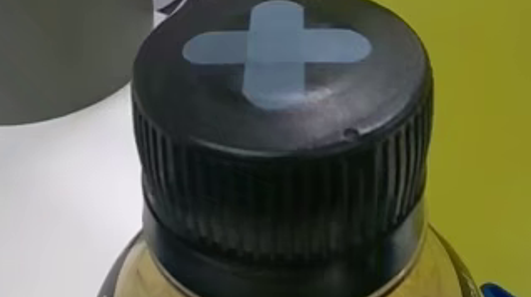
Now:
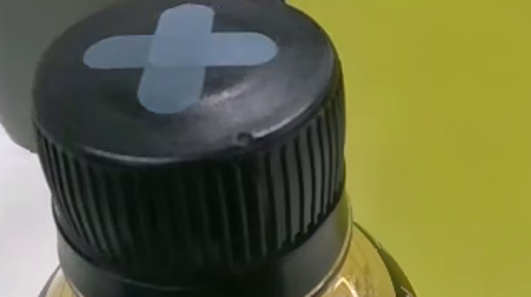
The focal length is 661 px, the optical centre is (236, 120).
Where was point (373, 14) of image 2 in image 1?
out of view
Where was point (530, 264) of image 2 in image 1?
out of view
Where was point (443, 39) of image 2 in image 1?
out of view
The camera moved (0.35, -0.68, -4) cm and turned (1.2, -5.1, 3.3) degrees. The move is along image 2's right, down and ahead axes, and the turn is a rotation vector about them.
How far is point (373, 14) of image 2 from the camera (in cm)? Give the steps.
Match in image 1: out of view, so can't triangulate
Estimated depth ≈ 16.6 cm
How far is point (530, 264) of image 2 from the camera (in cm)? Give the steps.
Match in image 1: out of view, so can't triangulate
Estimated depth ≈ 19.7 cm
